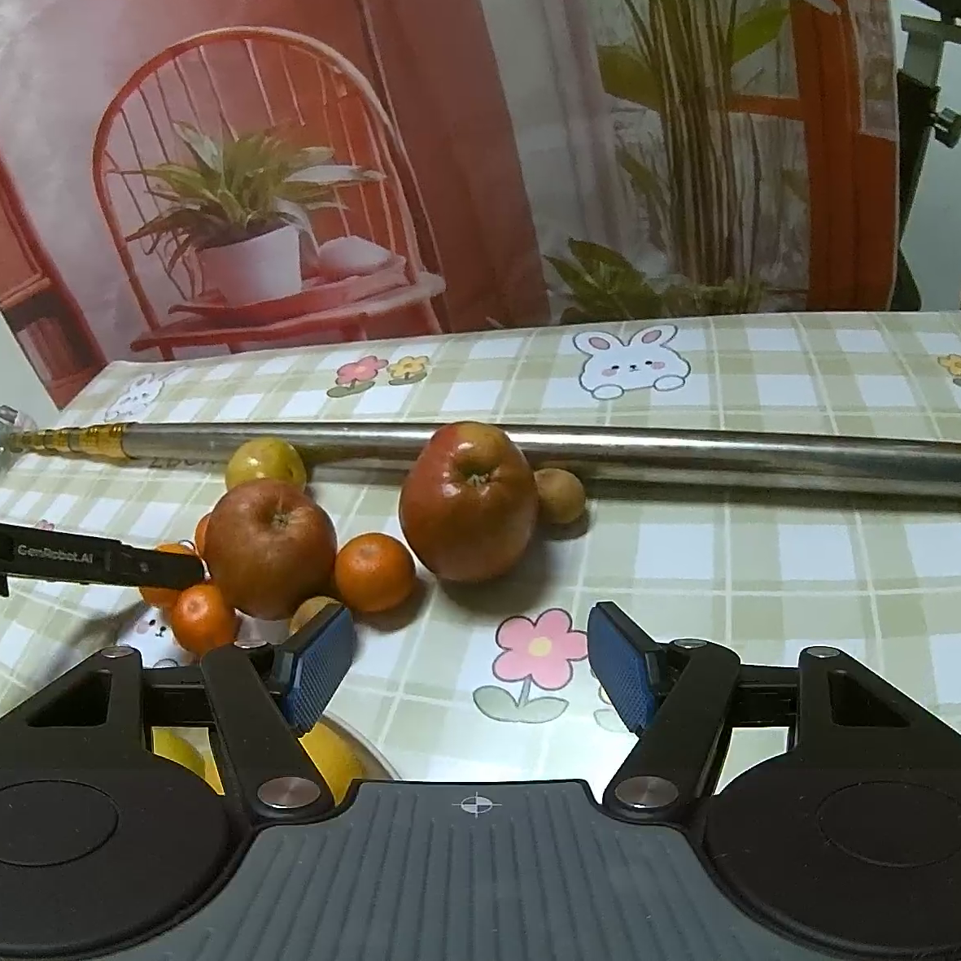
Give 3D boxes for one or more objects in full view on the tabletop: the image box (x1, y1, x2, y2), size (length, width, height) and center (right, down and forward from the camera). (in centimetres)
1. red apple: [399, 422, 538, 583], [5.7, 4.7, 6.8], [-0.2, 2.1, 27.4] cm

